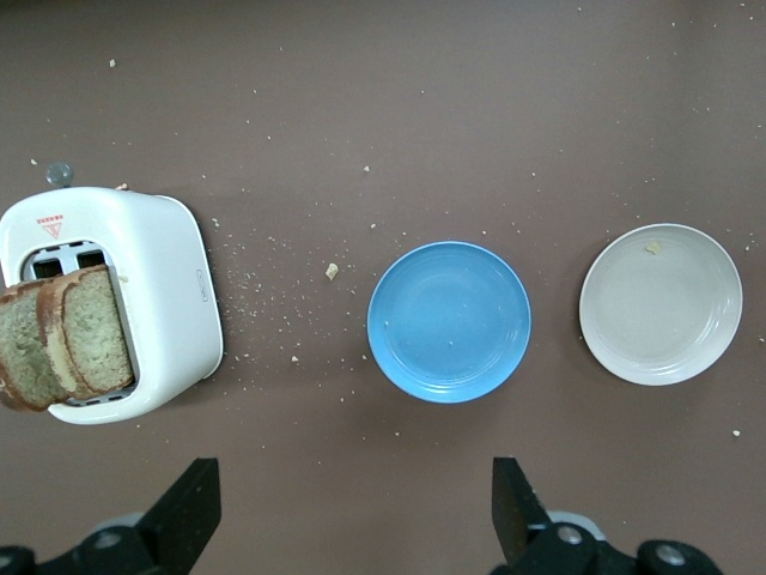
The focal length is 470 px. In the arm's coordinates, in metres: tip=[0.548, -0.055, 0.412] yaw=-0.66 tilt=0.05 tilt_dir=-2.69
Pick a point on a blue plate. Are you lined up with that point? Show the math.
Blue plate: pixel (448, 316)
Spot straight below the gripper: (386, 300)
Offset right in the image ~ 0.077 m
Offset up in the image ~ -0.024 m
Image right, in the arm's axes = (cos(yaw), sin(yaw)) = (cos(-0.66), sin(-0.66)) = (0.790, -0.613)
Image up, in the arm's axes = (-sin(yaw), cos(yaw)) = (0.613, 0.790)
Move = offset right * image right + offset up * image up = 0.077 * (0.790, -0.613) + (-0.024) * (0.613, 0.790) = (0.046, -0.066) m
Goal = tip + move = (0.548, -0.055) + (0.046, -0.066) = (0.594, -0.121) m
Distance to move = sqrt(0.046**2 + (-0.066)**2) = 0.080 m
Lined up (within 0.02 m)? 0.080 >= 0.02, so no
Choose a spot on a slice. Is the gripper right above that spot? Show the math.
Slice: pixel (78, 318)
Spot straight below the gripper: (386, 300)
Offset right in the image ~ -0.245 m
Offset up in the image ~ 0.019 m (measured parallel to the ground, though from here the point appears below the landing spot)
Image right, in the arm's axes = (cos(yaw), sin(yaw)) = (cos(-0.66), sin(-0.66)) = (0.790, -0.613)
Image up, in the arm's axes = (-sin(yaw), cos(yaw)) = (0.613, 0.790)
Move = offset right * image right + offset up * image up = -0.245 * (0.790, -0.613) + 0.019 * (0.613, 0.790) = (-0.182, 0.165) m
Goal = tip + move = (0.548, -0.055) + (-0.182, 0.165) = (0.366, 0.110) m
Distance to move = sqrt((-0.182)**2 + 0.165**2) = 0.246 m
Lined up (within 0.02 m)? 0.246 >= 0.02, so no
